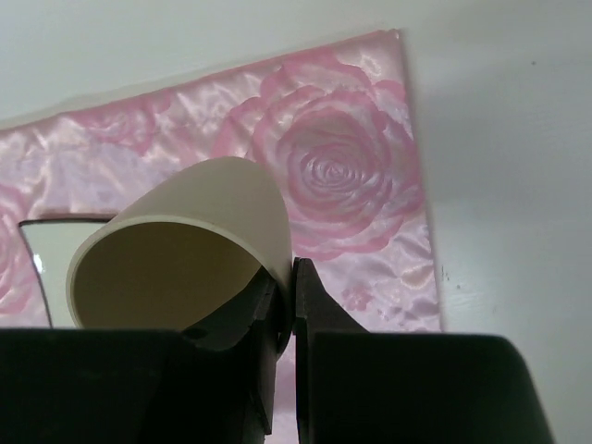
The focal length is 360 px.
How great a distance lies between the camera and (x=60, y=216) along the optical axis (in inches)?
12.62

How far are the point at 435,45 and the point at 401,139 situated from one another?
0.223 feet

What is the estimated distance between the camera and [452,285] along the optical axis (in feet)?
0.982

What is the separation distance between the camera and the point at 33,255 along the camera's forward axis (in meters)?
0.338

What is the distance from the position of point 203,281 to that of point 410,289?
189 millimetres

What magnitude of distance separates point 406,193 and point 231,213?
186mm

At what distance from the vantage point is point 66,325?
1.175ft

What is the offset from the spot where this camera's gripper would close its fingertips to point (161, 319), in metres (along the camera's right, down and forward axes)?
(-0.055, 0.023, 0.004)

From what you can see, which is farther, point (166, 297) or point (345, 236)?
point (345, 236)

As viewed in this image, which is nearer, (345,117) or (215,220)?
(215,220)

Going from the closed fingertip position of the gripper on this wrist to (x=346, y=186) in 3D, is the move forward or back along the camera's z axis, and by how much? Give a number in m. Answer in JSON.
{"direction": "forward", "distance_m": 0.134}

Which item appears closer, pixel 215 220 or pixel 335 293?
pixel 215 220

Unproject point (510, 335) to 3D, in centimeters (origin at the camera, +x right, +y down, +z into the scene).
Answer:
(17.4, 9.8, 30.4)

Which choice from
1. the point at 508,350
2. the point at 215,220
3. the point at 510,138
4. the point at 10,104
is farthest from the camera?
the point at 10,104

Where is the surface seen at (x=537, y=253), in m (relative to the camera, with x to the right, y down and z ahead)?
(0.184, 0.027, 0.283)

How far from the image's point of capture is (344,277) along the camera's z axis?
0.309m

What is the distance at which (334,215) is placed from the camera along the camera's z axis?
292mm

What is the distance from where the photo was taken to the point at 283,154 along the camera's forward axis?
0.280m

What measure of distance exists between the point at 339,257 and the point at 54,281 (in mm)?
272

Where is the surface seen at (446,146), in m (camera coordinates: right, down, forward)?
(0.106, -0.054, 0.271)

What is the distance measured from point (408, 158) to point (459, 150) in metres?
0.038

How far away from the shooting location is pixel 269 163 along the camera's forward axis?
0.282 metres

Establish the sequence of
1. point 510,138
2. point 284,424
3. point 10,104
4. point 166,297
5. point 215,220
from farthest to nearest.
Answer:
1. point 10,104
2. point 510,138
3. point 166,297
4. point 215,220
5. point 284,424

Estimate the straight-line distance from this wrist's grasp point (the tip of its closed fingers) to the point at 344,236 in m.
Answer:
0.153

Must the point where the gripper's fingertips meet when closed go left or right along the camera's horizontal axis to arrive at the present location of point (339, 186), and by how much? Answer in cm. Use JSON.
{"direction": "right", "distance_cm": 3.4}

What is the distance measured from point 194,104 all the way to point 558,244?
0.301m

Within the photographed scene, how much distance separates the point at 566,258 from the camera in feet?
0.923
